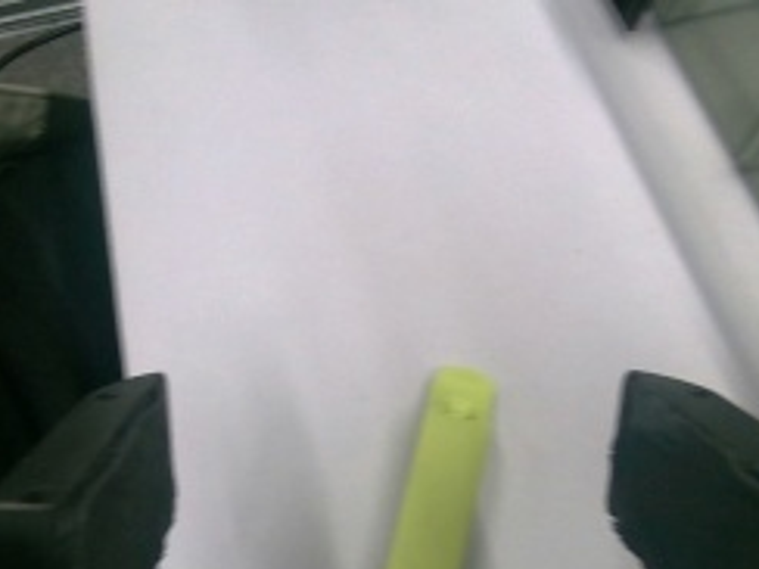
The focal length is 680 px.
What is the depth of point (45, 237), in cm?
27.1
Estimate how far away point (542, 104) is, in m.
0.171
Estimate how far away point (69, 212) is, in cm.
27.8
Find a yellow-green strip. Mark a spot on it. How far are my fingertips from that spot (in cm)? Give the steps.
Where the fingertips would meet: at (385, 412), depth: about 11.2 cm
Yellow-green strip: at (430, 539), depth: about 12.9 cm
Ahead = object depth - fingertip depth = 12.9 - 11.2 = 1.7 cm
Right of the fingertips: about 1.0 cm
Down from the fingertips: about 2.5 cm
Total distance = sqrt(ahead^2 + right^2 + down^2) = sqrt(1.7^2 + 1.0^2 + 2.5^2) = 3.2 cm
